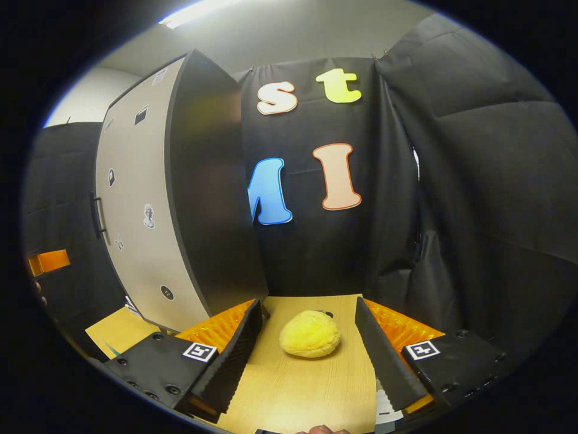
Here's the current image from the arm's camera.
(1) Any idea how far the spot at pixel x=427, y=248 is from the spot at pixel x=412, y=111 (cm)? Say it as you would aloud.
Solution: fifty-eight centimetres
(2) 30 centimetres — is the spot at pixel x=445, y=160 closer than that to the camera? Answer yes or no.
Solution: no
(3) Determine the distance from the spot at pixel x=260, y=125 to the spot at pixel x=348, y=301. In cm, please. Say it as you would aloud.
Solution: ninety-one centimetres
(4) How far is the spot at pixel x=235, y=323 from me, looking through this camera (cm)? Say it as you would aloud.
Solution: eleven centimetres
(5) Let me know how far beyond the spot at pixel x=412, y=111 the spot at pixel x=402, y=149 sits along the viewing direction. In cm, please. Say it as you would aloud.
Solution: eleven centimetres
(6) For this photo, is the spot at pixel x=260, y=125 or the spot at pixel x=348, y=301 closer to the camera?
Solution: the spot at pixel x=348, y=301
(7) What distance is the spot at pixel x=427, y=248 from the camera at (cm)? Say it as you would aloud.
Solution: fifty-five centimetres
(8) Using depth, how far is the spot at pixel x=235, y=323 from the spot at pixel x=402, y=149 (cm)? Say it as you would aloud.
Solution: seventy-nine centimetres
